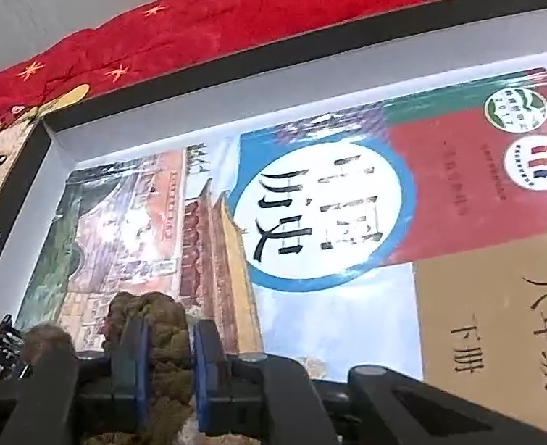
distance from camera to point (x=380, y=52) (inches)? About 10.1 inches.
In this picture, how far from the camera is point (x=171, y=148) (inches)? About 11.3 inches.
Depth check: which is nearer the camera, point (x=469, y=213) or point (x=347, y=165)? Point (x=469, y=213).
